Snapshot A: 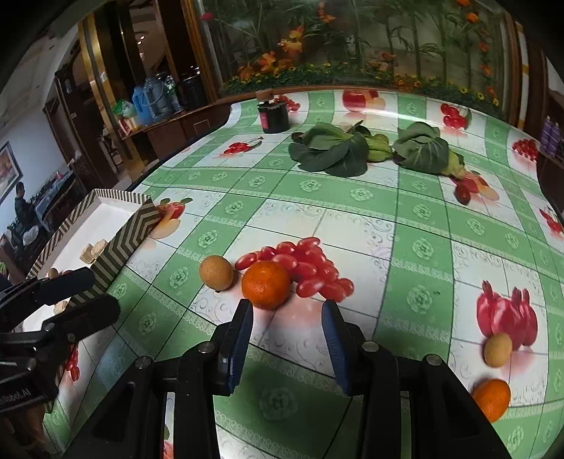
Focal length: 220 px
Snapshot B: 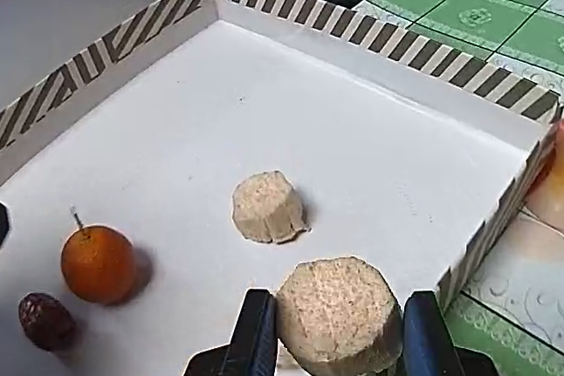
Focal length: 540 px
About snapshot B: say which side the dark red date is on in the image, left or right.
left
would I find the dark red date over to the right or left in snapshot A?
right
